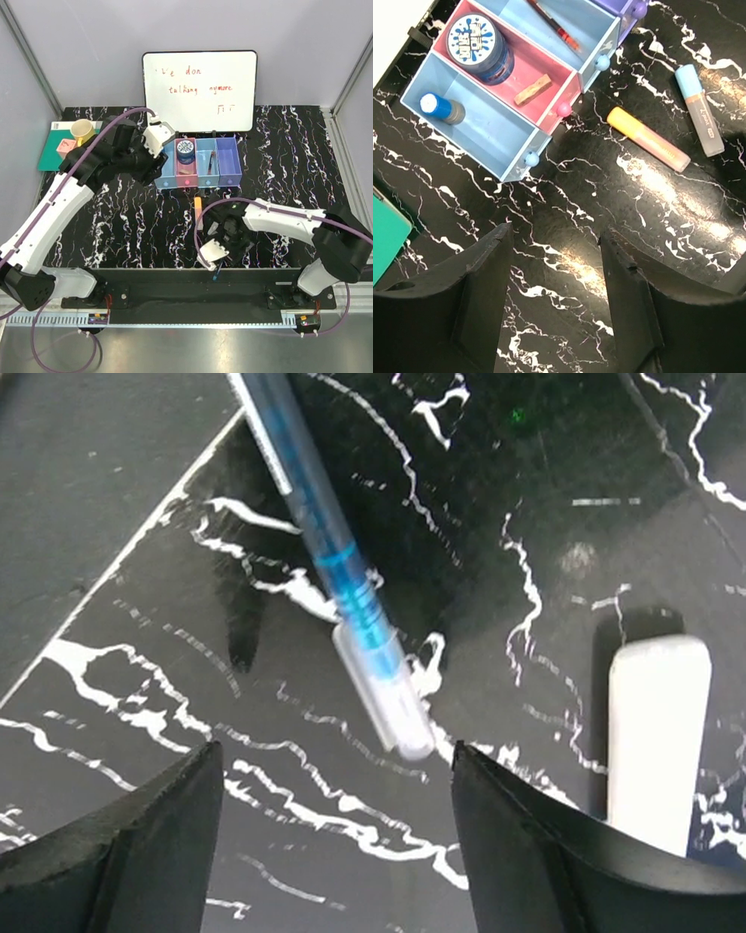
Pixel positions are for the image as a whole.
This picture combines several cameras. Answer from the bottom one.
Tell me how far it is between the blue pen seen at [321, 540] and pixel [363, 747]. Measure in centimetres. Reply in plain English. ~7.2 cm
what is distance of the blue pen seen at [321, 540] to the camera
Measure in centimetres. Reply in plain English. Somewhere near 12.8 cm.
Give the depth of pixel [197, 559] relative to the camera. Measure in centimetres. Reply in plain English. I'd estimate 13.7 cm.
Find the real distance, not the image one, between pixel [668, 537] and pixel [252, 697]. Measure in centimetres. Reply in plain English. Looks like 11.1 cm.
Let me know the depth of pixel [540, 557]. Measure in centimetres. Reply in plain English. It's about 13.9 cm away.
